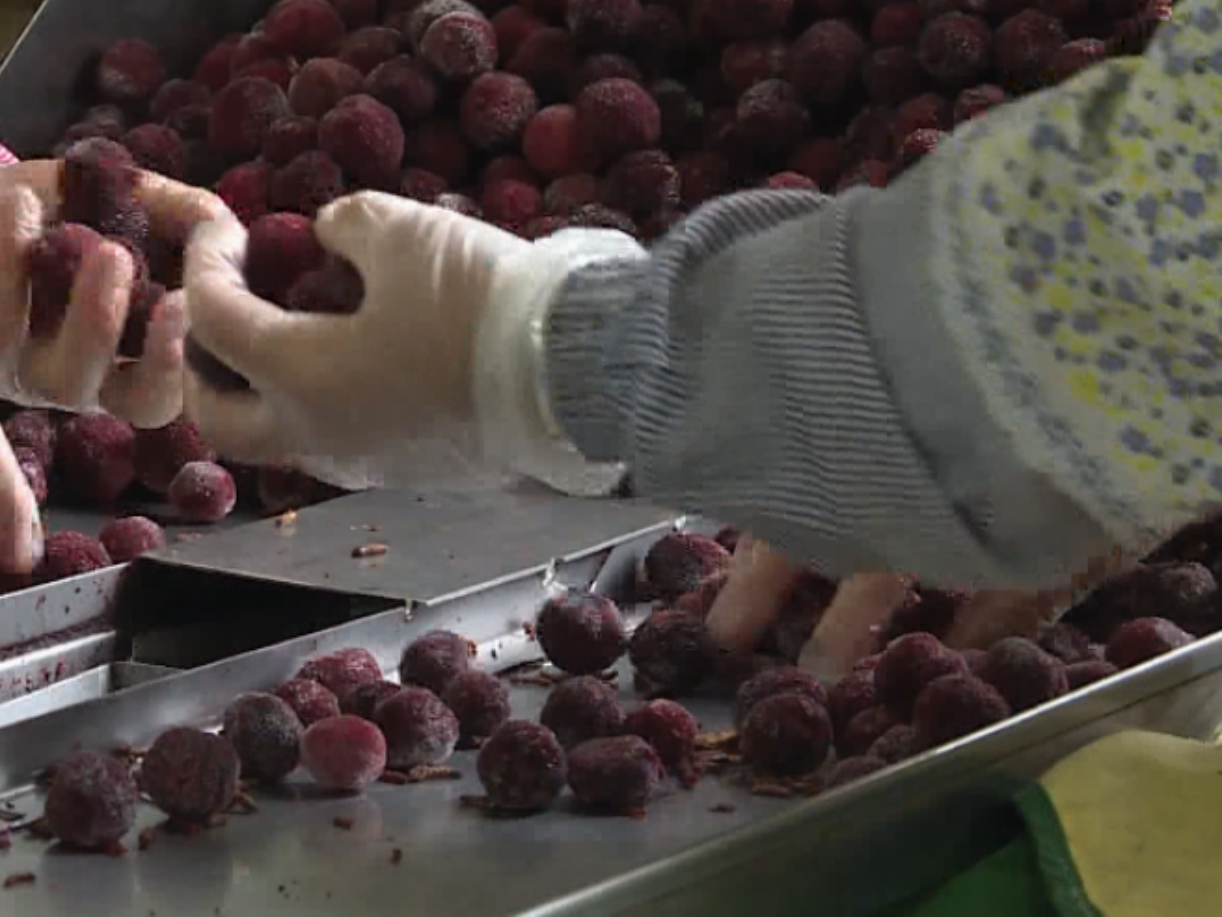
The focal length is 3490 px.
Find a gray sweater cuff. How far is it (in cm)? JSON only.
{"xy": [591, 356], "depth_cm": 108.6}
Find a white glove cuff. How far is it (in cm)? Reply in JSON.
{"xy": [524, 362], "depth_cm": 110.3}
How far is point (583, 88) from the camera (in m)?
1.747
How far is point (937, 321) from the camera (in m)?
1.032
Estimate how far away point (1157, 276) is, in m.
1.011
